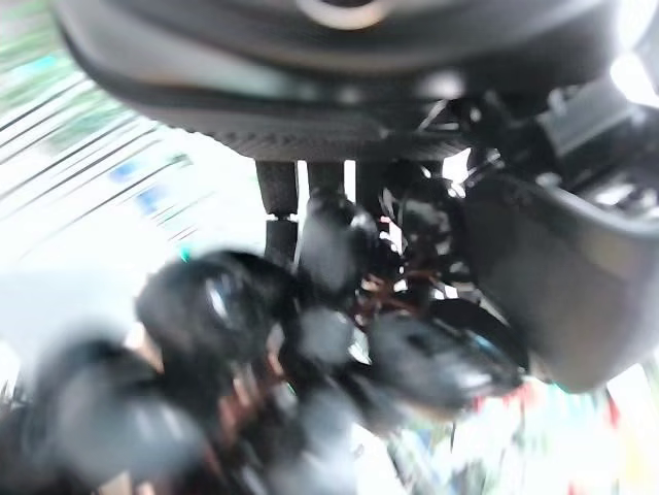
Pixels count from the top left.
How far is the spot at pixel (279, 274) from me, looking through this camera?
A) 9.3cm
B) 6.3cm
A
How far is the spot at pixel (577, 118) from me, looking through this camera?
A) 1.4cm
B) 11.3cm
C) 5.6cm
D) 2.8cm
C
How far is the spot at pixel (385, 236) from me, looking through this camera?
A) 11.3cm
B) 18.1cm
A
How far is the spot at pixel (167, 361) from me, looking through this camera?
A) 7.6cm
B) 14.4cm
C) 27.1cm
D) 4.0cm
A
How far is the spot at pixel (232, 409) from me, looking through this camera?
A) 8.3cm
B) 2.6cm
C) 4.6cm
A
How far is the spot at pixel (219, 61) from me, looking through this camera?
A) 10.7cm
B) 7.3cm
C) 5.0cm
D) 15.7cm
C
